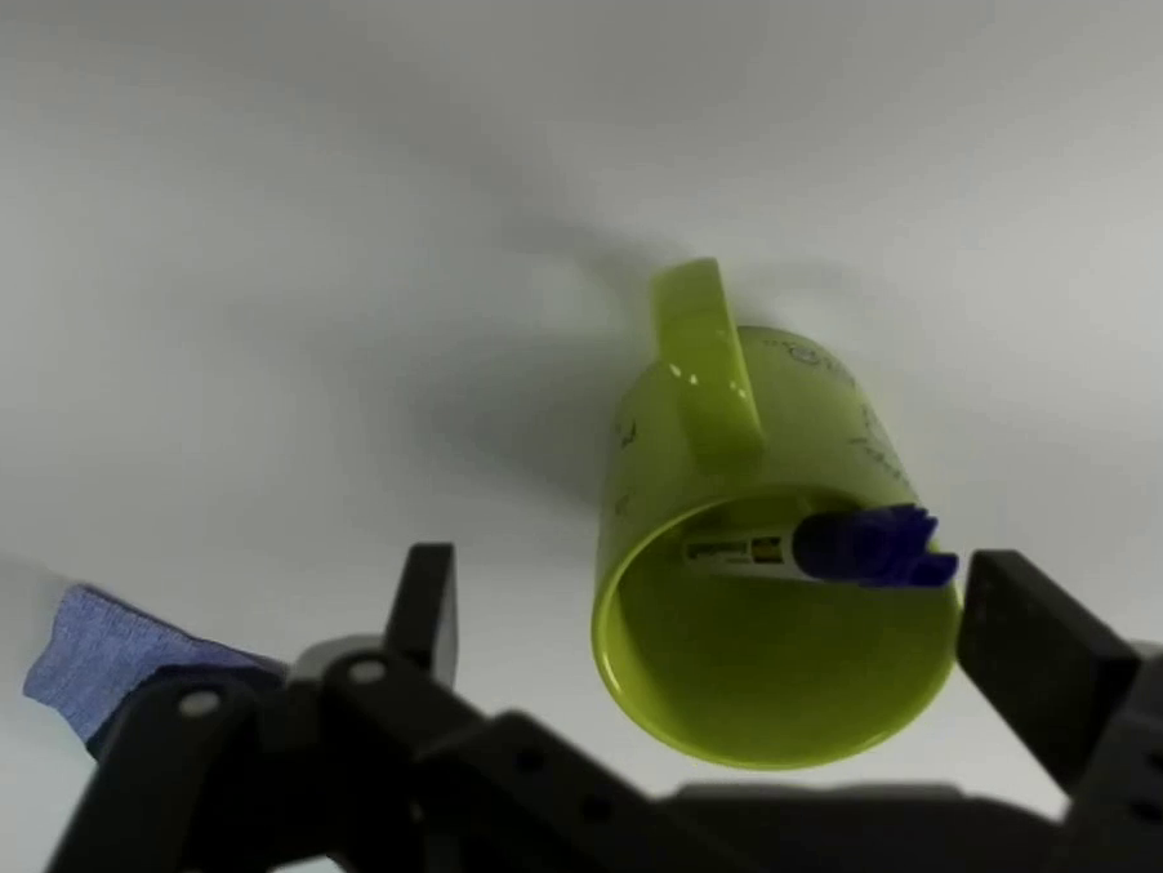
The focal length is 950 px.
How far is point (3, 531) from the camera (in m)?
0.36
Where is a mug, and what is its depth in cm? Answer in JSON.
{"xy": [770, 672], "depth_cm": 27.1}
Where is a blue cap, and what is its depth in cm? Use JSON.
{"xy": [861, 546], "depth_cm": 19.3}
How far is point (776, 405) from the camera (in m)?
0.24
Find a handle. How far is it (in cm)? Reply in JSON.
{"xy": [702, 359], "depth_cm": 21.1}
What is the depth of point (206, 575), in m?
0.36
